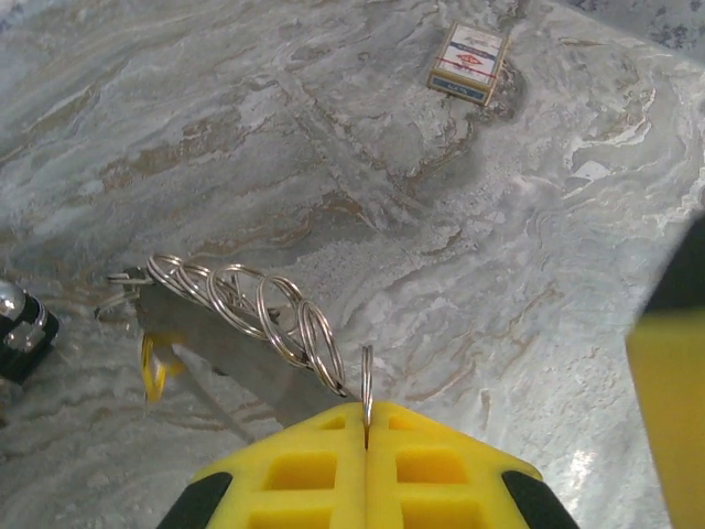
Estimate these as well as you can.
how far apart the point at [79, 172] and the point at [640, 158]
(Unit: mm) A rough figure will do.
470

If you stretched a string from the point at [250, 231] straight to the point at [503, 255], how long would it be? (Unit: mm) A rough figure will do.
187

Of the two, the point at [55, 130] and the point at [640, 158], which one is farther back?
point at [640, 158]

what's the real distance the point at [227, 50] to the point at [55, 130]
(Unit: mm) A rough figure will do.
163

When you look at this photo, can you tell me which of the two, the point at [250, 231] or the point at [227, 50], is positioned farther away from the camera that took it?
point at [227, 50]

distance from camera to the point at [442, 279]? (Unit: mm) A rough figure will do.
308

Find the depth of the point at [79, 172]. (Unit: mm) A rough figure will do.
319

Report the depth value at the point at [503, 255]. (Unit: mm) A rough figure will do.
323

